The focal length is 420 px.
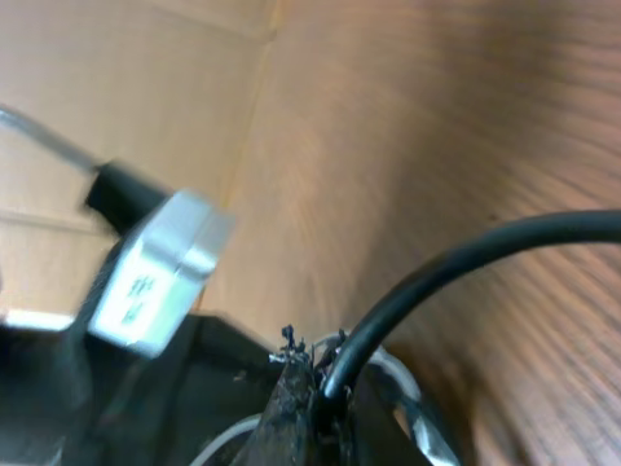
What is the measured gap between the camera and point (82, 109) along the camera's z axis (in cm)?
62.4

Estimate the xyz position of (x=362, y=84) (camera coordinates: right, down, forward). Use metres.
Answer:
(0.032, -0.089, 0.252)

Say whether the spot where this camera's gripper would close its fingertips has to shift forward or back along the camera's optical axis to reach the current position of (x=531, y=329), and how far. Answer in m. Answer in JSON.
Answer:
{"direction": "forward", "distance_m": 0.021}

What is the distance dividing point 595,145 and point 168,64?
0.63 metres

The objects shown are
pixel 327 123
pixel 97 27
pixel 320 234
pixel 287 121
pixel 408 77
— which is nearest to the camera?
pixel 408 77

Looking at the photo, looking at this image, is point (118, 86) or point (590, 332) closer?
point (590, 332)

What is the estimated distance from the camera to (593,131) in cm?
10.8

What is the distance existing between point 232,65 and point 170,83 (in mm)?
98

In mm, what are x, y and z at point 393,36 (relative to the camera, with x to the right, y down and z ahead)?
(45, -105, 223)

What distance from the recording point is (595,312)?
10.0cm

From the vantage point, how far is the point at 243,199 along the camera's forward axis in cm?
55.1

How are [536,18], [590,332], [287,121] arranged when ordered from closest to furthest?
[590,332] → [536,18] → [287,121]

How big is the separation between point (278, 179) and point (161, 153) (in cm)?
35.5

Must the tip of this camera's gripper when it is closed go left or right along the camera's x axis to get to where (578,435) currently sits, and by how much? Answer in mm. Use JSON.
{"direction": "right", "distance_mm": 63}

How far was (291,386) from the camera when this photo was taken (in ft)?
0.26

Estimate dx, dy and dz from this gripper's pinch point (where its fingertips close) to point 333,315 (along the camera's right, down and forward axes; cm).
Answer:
(1.2, 1.2, 14.4)

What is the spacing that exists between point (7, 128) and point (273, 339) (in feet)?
1.84

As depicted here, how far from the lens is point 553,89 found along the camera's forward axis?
12.2cm

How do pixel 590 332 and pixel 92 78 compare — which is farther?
pixel 92 78

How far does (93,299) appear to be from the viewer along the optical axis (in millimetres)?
130

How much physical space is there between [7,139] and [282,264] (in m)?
0.54

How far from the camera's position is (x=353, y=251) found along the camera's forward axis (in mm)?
227

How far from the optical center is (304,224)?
0.31 meters

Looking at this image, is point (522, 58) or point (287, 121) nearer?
point (522, 58)

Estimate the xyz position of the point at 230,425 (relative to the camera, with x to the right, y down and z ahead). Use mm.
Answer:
(-29, 71, 155)

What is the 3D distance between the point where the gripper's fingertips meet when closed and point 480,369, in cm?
6.3

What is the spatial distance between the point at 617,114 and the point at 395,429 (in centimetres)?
9.5
